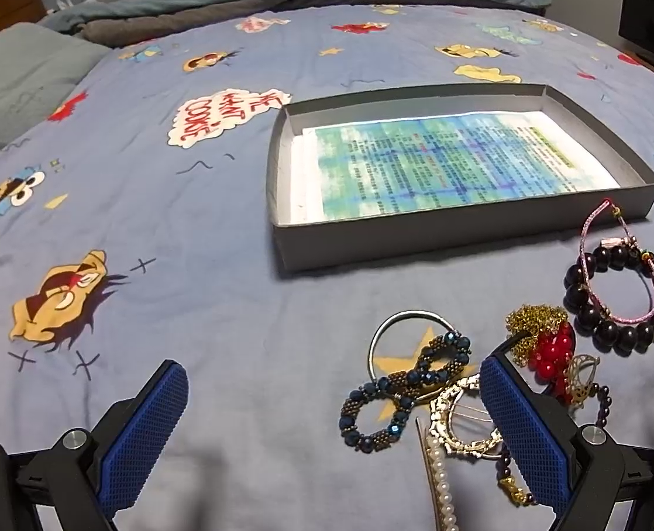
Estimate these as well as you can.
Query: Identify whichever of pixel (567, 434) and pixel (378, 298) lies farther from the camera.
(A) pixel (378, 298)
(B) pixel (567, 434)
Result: (A) pixel (378, 298)
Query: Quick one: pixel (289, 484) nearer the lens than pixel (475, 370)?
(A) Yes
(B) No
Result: (A) Yes
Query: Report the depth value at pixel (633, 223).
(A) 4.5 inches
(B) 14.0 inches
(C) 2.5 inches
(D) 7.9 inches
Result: (D) 7.9 inches
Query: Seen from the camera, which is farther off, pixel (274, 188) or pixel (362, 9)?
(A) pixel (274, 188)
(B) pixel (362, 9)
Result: (B) pixel (362, 9)
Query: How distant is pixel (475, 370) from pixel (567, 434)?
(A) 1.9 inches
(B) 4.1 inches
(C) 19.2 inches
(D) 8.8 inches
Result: (B) 4.1 inches
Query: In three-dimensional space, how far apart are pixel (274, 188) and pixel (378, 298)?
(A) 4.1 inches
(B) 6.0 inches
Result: (A) 4.1 inches
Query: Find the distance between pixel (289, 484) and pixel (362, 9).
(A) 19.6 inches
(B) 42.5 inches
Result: (B) 42.5 inches
